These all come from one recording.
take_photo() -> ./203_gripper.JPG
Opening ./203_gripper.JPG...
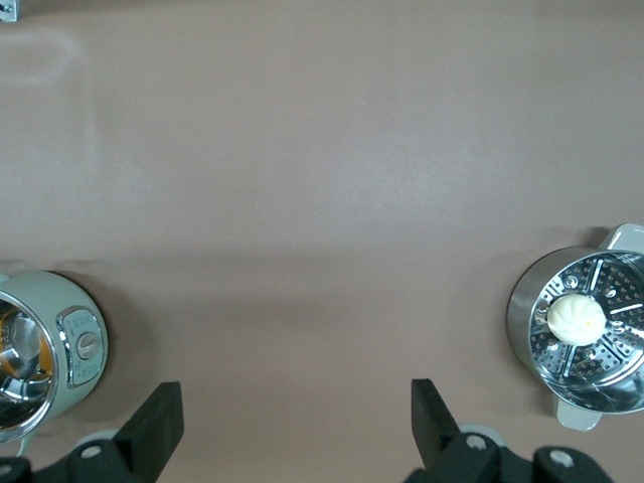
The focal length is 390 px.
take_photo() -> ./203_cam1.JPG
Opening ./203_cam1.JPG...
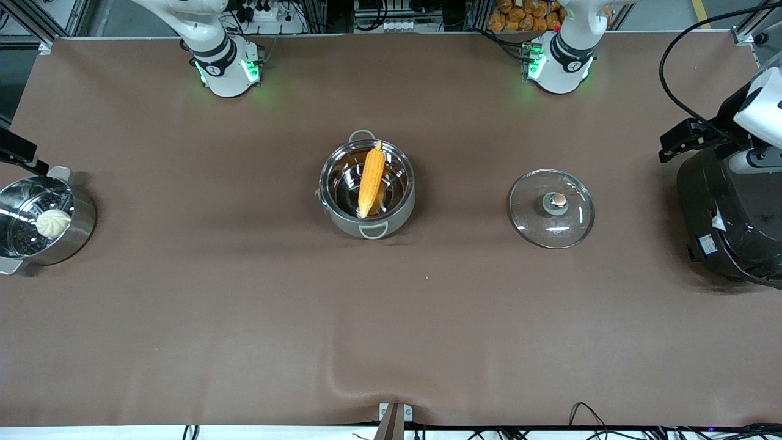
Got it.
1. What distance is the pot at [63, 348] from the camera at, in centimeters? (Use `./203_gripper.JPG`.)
About 55.9 centimetres.
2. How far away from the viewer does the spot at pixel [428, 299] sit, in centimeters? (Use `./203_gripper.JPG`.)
About 63.3 centimetres.
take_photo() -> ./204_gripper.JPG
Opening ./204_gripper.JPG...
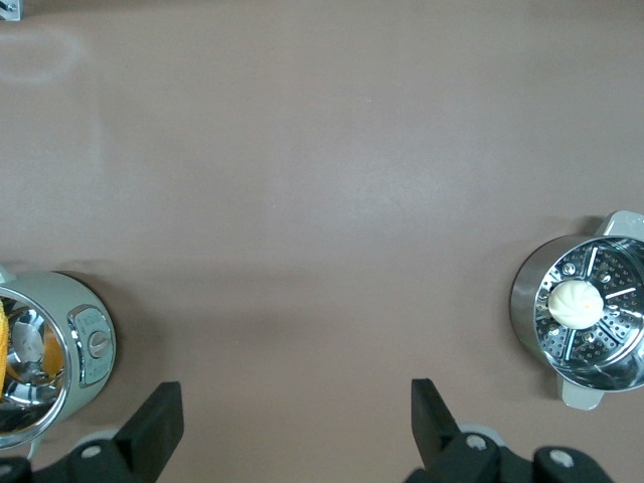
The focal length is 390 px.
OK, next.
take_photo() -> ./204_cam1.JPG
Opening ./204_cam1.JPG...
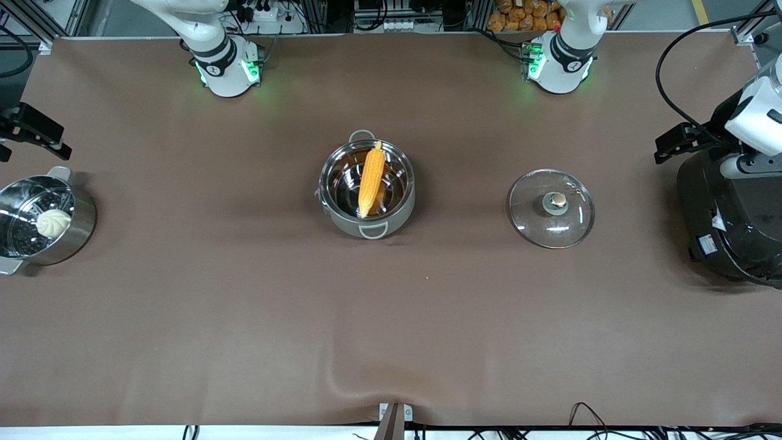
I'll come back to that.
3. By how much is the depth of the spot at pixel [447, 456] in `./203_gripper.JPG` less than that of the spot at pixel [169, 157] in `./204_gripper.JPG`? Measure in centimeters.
54.6 centimetres.
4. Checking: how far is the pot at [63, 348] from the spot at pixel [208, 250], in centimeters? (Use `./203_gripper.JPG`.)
About 25.0 centimetres.
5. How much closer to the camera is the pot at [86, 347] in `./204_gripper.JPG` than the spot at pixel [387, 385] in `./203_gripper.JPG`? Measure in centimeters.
8.5 centimetres.
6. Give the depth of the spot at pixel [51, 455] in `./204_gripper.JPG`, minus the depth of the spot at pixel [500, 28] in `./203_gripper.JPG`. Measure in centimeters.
10.0 centimetres.
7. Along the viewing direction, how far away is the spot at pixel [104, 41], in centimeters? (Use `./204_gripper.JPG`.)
About 63.7 centimetres.
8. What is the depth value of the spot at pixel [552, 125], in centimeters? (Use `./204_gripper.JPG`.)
About 63.1 centimetres.
